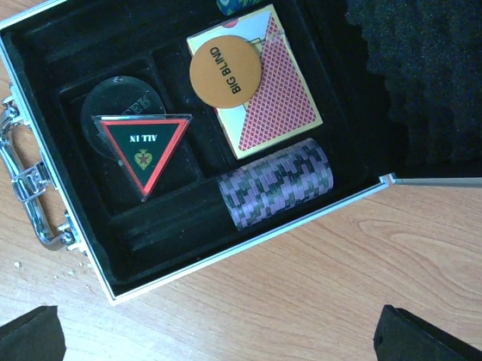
To aim the arm at the card pack, jog it 3.7 cm to the right and 3.2 cm up.
Along the gripper's own axes, the orange disc at column 226, row 70 is offset from the fingertips by 0.3 cm to the right, 5.6 cm up and 17.3 cm forward.
In the wrist camera view, aligning the jaws with the round disc at column 117, row 94 takes a move of 7.6 cm to the left and 3.9 cm up.
The lateral correction needed for the black-red triangle is to the left.
